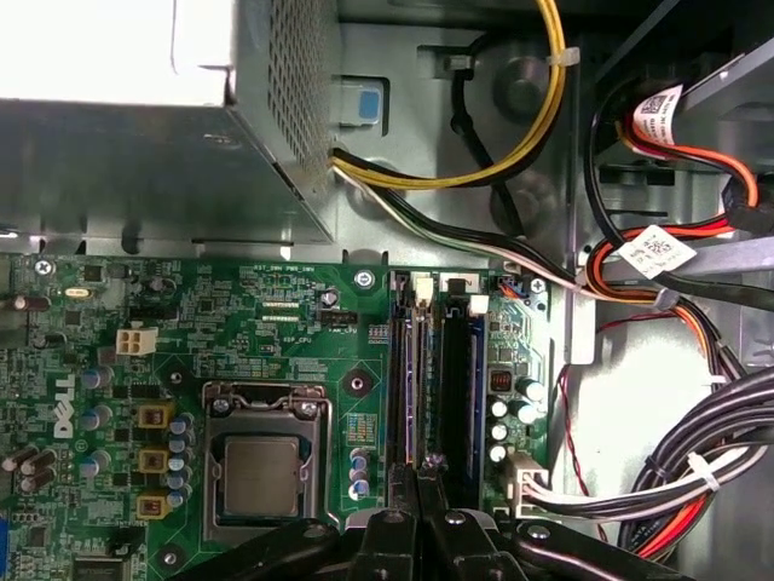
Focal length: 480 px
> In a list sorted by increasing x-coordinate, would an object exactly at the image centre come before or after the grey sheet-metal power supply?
after
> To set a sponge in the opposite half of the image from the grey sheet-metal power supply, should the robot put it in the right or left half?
right
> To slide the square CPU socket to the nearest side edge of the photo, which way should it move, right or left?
left
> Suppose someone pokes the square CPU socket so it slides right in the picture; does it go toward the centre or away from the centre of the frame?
toward the centre
